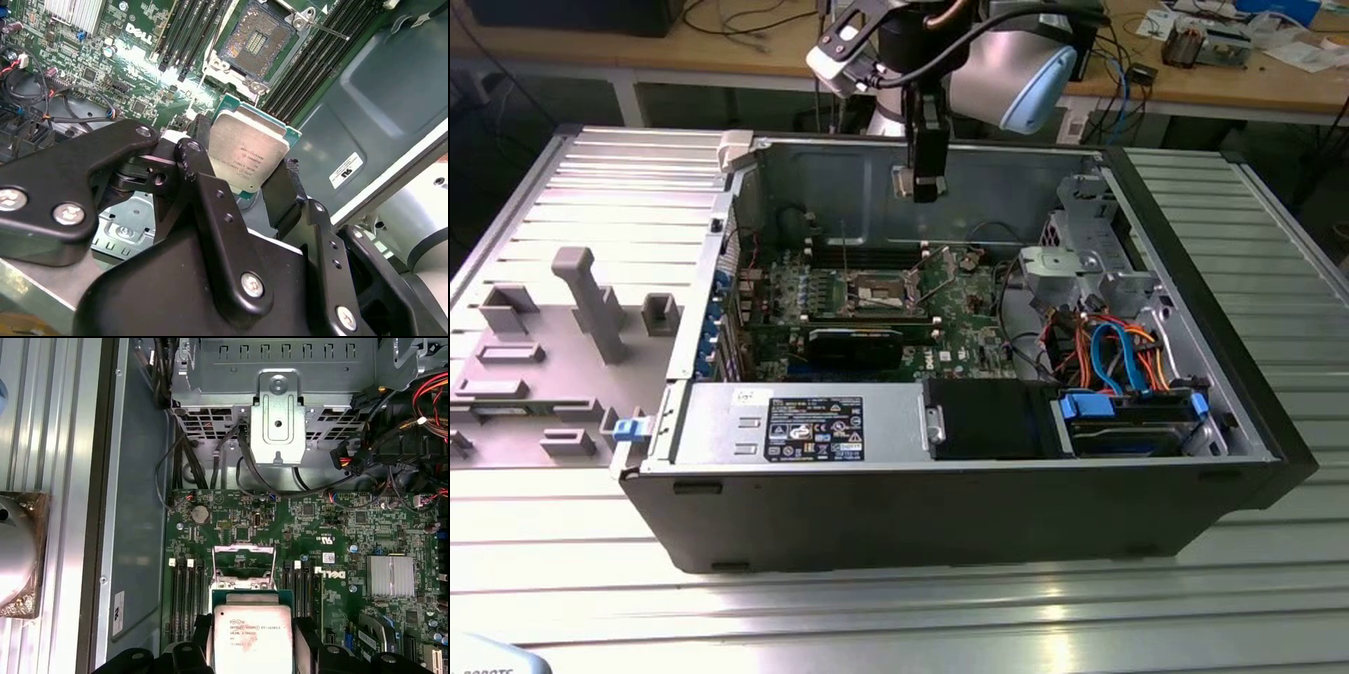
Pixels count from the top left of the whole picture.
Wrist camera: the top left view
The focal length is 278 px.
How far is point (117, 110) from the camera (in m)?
0.309
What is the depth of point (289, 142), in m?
0.146
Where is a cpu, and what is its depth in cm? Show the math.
Pixel: (246, 148)
Opposite edges: (209, 130), (275, 167)
Size in pixels = √((275 - 209)² + (167 - 130)²) = 76 px
Actual size ≈ 4.2 cm
Depth = focal length · actual size / size in pixels = 278 · 4.2 / 76 = 15.4 cm
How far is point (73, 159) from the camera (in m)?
0.076
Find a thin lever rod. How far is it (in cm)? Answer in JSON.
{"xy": [325, 29], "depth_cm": 25.0}
